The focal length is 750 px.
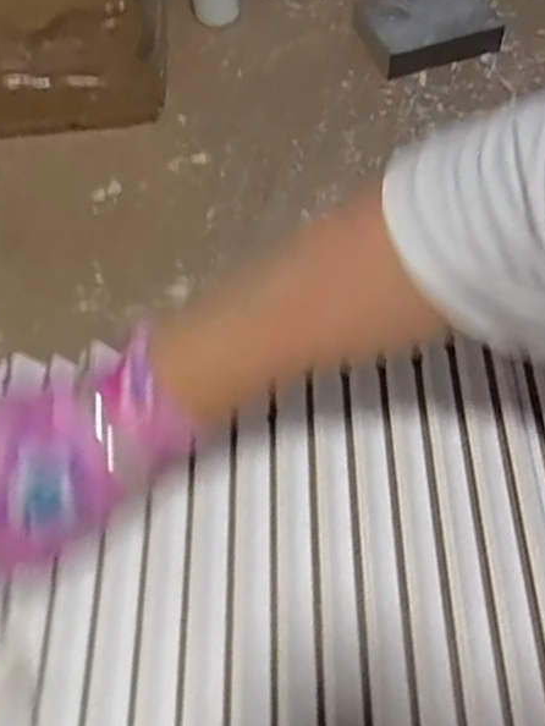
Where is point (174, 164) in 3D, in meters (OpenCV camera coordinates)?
(-0.069, -0.144, 0.532)

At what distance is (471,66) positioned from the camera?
1.849 ft

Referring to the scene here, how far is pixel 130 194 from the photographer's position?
0.517 metres

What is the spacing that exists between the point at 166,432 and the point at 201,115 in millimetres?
317

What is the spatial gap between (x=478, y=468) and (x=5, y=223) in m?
0.340

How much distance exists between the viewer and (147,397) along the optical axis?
32.9 centimetres

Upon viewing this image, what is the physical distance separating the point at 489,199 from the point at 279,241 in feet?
0.774

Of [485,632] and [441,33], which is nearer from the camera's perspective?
[485,632]

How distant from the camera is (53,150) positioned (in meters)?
0.542

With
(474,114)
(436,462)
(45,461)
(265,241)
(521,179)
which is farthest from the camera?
(474,114)

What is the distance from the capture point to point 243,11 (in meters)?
0.605

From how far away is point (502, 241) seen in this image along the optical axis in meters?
0.280

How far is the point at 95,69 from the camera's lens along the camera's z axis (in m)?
0.507

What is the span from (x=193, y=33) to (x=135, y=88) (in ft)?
0.346

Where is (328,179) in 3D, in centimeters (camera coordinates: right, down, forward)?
(4.0, -13.1, 51.7)

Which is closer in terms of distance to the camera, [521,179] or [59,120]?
[521,179]

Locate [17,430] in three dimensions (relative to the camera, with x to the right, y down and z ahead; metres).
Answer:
(-0.106, 0.027, 0.333)

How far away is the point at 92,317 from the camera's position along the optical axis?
0.476 m

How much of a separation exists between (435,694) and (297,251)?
0.906ft

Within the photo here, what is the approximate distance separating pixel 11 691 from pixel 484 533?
0.722ft

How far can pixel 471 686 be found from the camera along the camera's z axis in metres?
0.346

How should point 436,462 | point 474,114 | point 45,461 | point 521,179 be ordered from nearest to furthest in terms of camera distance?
point 521,179
point 45,461
point 436,462
point 474,114
